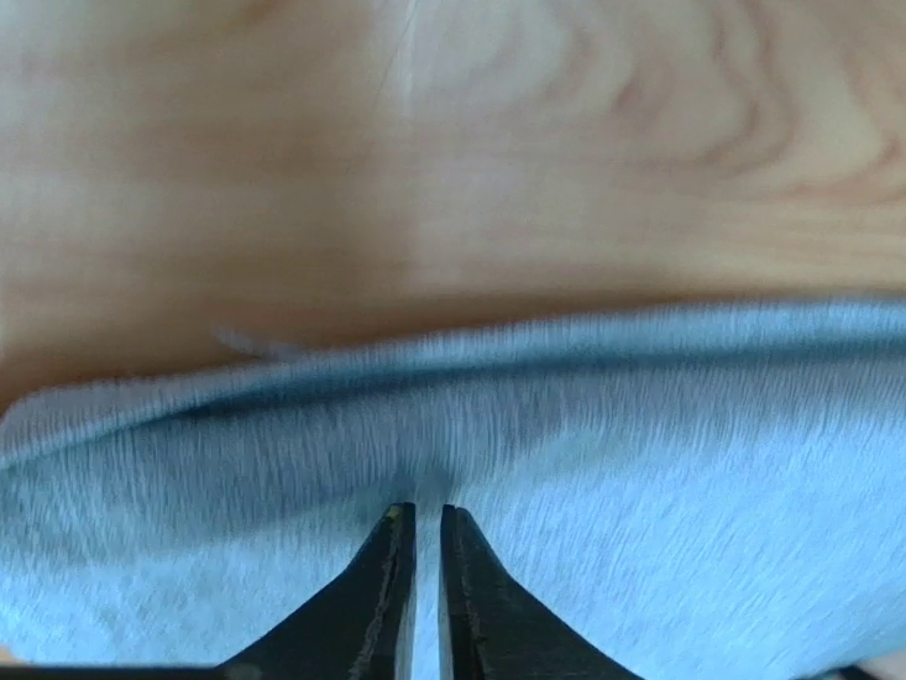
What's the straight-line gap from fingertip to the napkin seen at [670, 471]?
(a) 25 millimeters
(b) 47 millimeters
(b)
